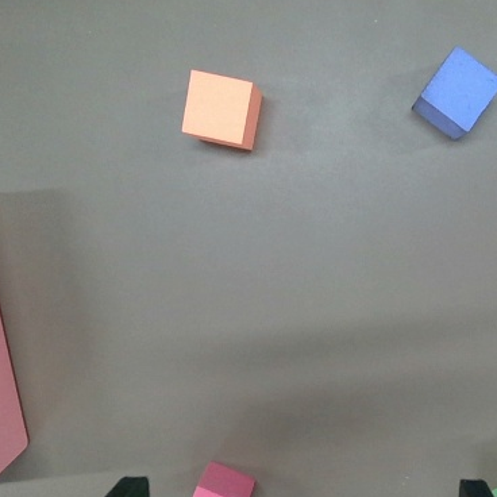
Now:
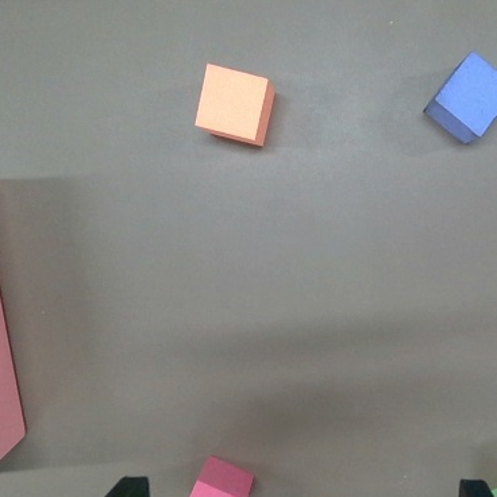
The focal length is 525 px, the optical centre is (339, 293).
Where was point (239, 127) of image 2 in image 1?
[226, 132]
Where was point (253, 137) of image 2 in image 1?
[240, 141]
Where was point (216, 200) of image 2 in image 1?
[208, 206]
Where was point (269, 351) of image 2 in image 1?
[266, 355]
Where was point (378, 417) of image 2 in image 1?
[378, 418]
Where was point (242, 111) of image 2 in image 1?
[228, 116]
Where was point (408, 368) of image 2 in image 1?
[406, 367]
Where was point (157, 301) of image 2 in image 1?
[153, 308]
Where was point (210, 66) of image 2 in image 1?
[194, 72]
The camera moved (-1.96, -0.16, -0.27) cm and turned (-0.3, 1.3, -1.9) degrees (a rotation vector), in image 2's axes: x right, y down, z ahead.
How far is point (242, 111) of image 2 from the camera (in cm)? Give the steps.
Same point in image 1: (228, 116)
Lens distortion: small
Without the rotation = (228, 116) rotated by (0.3, -1.3, 1.9) degrees = (221, 108)
Parallax in x = 221 - 242 = -21 px
Pixels from centre = 221 - 339 = -118 px
Depth = (focal length * move right - pixels from centre * move ahead) / parallax = (525 * (-1.96) - (-118) * (-0.27)) / (-21) = (-1029 - 31.86) / (-21) = -1060.86 / (-21) = 50.5 cm
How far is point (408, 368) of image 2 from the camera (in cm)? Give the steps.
Same point in image 1: (406, 367)
Lens distortion: small
Without the rotation = (406, 367) rotated by (0.3, -1.3, 1.9) degrees = (391, 366)
Parallax in x = 391 - 408 = -17 px
Pixels from centre = 391 - 339 = 52 px
Depth = (focal length * move right - pixels from centre * move ahead) / parallax = (525 * (-1.96) - 52 * (-0.27)) / (-17) = (-1029 - (-14.04)) / (-17) = -1014.96 / (-17) = 59.7 cm
